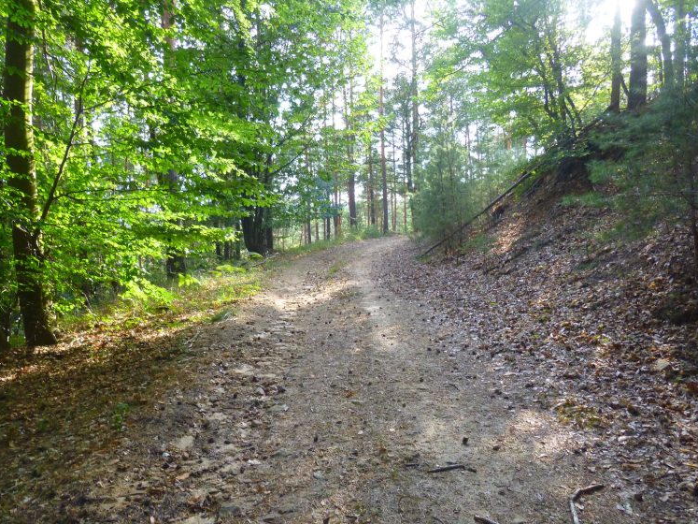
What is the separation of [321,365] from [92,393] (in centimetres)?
339

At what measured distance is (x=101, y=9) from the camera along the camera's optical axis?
5608 mm

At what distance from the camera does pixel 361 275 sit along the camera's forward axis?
15175 mm

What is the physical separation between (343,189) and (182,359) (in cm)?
3064

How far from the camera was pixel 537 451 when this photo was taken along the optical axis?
12.7ft

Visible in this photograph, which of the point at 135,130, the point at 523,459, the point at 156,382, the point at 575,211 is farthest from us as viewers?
the point at 575,211

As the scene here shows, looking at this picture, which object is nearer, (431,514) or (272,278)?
(431,514)

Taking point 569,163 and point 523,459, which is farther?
point 569,163

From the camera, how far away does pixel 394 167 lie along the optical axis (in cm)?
3459

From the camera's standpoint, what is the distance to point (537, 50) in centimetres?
1133

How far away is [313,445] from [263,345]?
3.55m

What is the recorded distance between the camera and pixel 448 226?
15.3m

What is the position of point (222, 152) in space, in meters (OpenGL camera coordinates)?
(-2.18, 1.90, -6.75)

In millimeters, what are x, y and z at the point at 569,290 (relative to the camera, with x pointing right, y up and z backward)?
(4642, -602, -8247)

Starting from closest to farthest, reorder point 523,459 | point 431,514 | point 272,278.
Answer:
point 431,514 < point 523,459 < point 272,278

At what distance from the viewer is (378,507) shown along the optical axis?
3.26 m

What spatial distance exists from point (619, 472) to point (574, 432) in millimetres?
667

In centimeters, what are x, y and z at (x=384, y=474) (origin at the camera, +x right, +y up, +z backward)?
(33, -199, -366)

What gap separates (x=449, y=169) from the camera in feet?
47.4

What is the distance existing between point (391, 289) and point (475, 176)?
19.5 ft

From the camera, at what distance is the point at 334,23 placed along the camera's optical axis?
8.93 meters

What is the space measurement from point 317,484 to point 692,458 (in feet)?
11.1

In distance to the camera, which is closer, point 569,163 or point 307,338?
point 307,338
